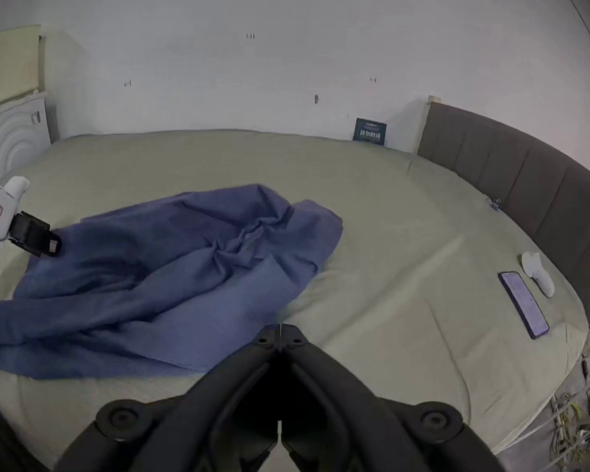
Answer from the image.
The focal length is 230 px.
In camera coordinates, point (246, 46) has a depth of 767 mm.
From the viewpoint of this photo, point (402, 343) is 226 mm away.
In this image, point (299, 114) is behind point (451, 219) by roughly 516 mm.
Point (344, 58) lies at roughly 833 mm from the camera.
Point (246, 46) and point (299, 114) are 419 mm apart.
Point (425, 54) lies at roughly 797 mm from the camera.
